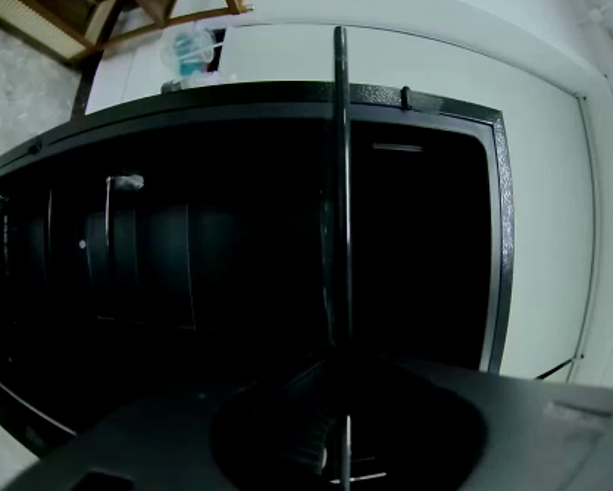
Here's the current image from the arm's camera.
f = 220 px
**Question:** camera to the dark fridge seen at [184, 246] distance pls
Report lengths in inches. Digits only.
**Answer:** 17.8

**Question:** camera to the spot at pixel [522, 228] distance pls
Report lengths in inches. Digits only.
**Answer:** 27.7

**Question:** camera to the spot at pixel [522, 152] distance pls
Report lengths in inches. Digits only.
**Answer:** 26.8

